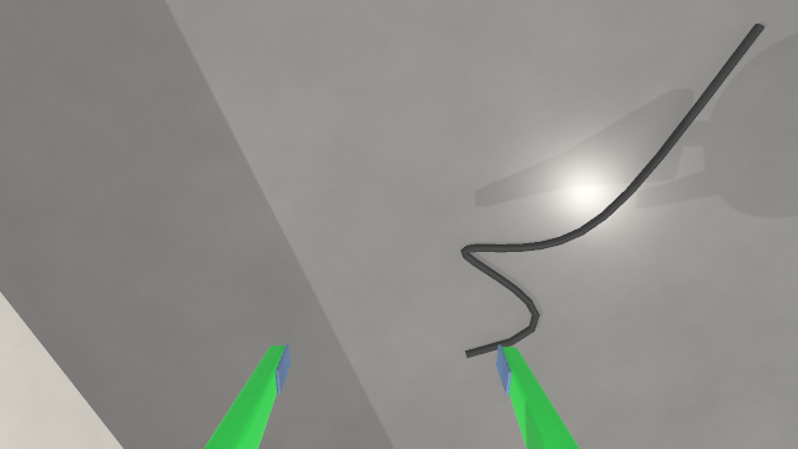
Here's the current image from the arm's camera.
Operator: Give the horizontal offset in the image from the fingertips to the surface at (554, 43).
Options: right: 3.0 inches | left: 3.0 inches
Robot: right: 3.0 inches
Operator: Give the horizontal offset in the image from the fingertips to the surface at (373, 422). (in inches)
Robot: Left: 0.6 inches.
Operator: Across and up/down, how far is the surface at (402, 412) from where the TCP is pointing?
Options: right: 0.2 inches; down: 4.5 inches | right: 0.2 inches; up: 4.5 inches
Robot: right: 0.2 inches; down: 4.5 inches
Operator: To aim at the surface at (554, 43), must I shift up or down in what my camera sees?
Options: up | down
Robot: up
